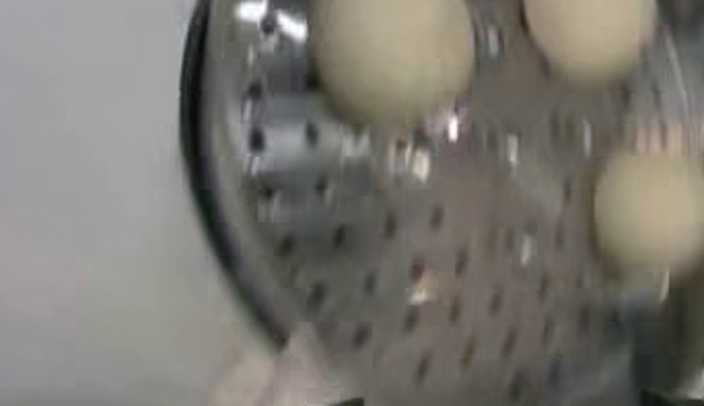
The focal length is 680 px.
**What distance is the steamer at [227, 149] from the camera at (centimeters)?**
24.6 cm.

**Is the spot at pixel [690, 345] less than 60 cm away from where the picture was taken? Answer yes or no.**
Yes.

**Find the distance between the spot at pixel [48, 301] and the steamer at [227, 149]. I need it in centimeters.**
21.8 cm.

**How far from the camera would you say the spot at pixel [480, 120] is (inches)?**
13.5 in.

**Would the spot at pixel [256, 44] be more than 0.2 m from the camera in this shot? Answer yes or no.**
Yes.

